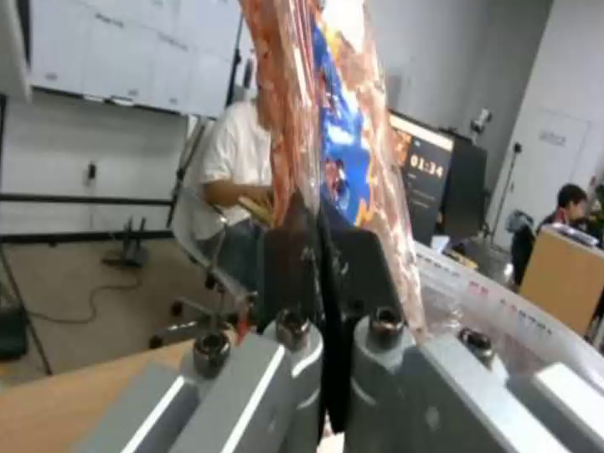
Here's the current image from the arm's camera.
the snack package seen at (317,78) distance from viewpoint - 0.5 feet.
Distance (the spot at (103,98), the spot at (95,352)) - 4.2 feet.
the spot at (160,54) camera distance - 9.6 feet.
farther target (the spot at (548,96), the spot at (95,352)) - The spot at (548,96).
